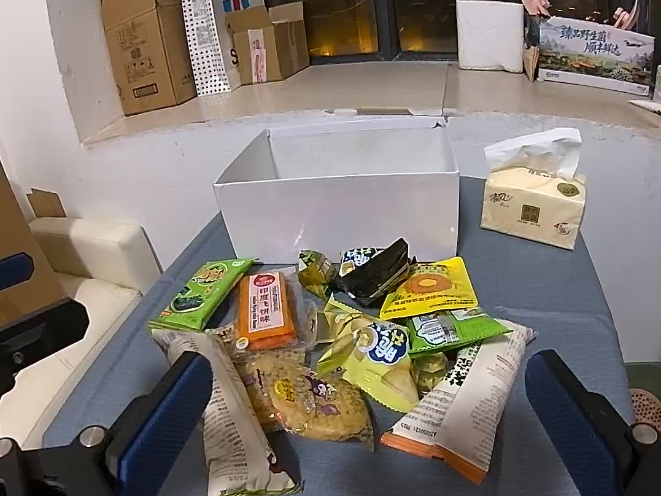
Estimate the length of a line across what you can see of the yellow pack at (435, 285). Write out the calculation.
Physical size: about 8.0 cm
Endpoints: (392, 292), (470, 281)
Apparent size = sqrt((470 - 392)^2 + (292 - 281)^2) = 79 px
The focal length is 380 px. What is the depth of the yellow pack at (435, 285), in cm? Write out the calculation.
Distance = focal length * physical size / apparent size = 380 * 8.0 / 79 = 38.5 cm
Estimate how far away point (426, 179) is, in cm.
39.1
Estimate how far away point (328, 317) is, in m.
0.343
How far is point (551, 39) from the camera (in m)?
0.677
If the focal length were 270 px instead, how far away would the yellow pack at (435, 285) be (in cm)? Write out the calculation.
Distance = focal length * physical size / apparent size = 270 * 8.0 / 79 = 27.3 cm
